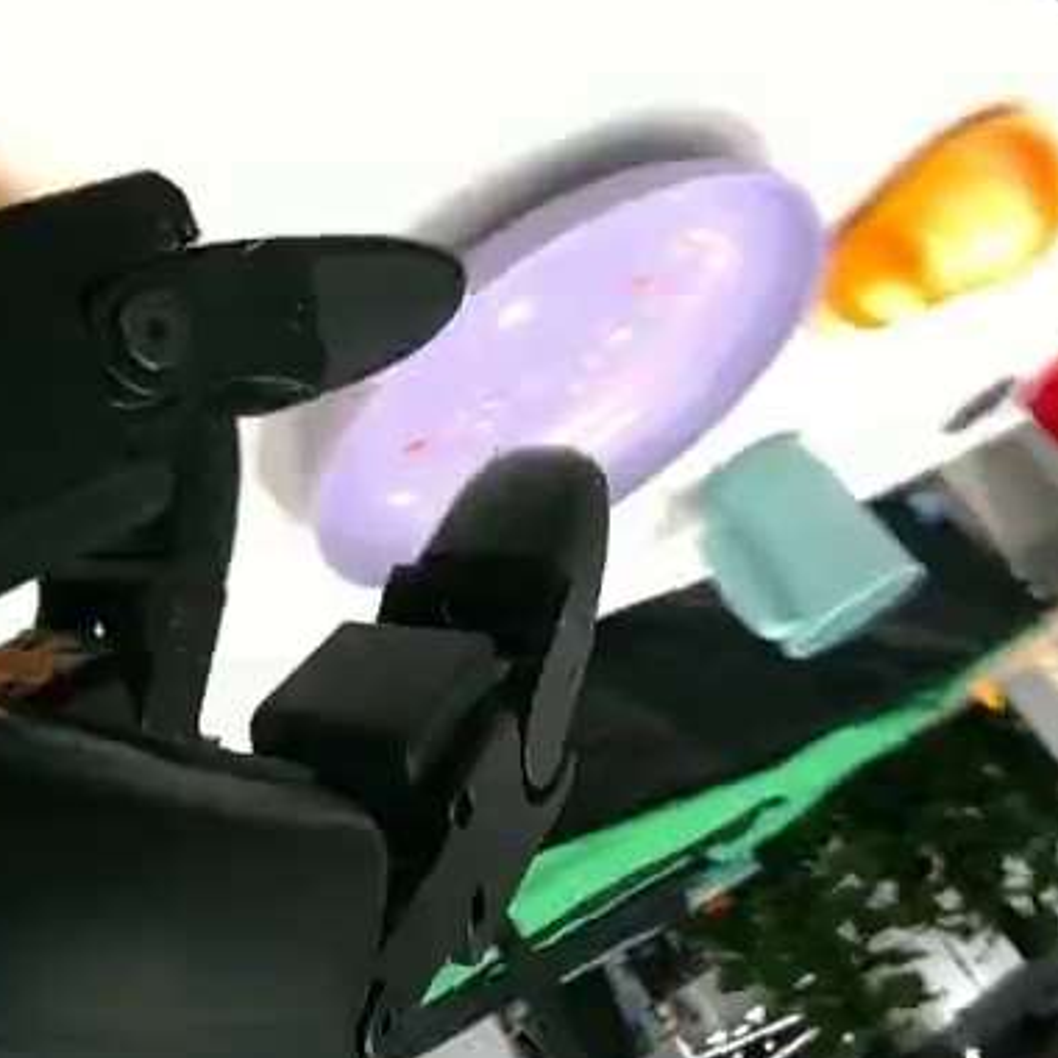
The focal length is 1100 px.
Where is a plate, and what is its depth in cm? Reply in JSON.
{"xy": [591, 352], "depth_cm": 38.0}
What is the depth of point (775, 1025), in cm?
413.0
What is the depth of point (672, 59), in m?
0.280
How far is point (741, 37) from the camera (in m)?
0.287
